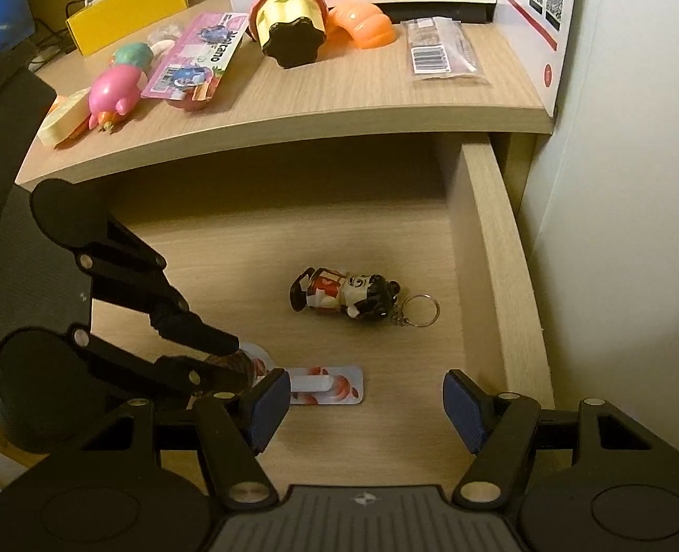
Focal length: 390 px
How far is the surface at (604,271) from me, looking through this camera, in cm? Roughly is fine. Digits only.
15
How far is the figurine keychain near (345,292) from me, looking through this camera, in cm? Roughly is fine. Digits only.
25
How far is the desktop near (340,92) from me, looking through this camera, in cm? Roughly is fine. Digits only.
21
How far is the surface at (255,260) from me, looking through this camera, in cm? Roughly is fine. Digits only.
31
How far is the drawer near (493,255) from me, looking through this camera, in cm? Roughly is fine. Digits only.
16
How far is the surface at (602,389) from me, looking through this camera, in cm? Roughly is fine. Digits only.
15
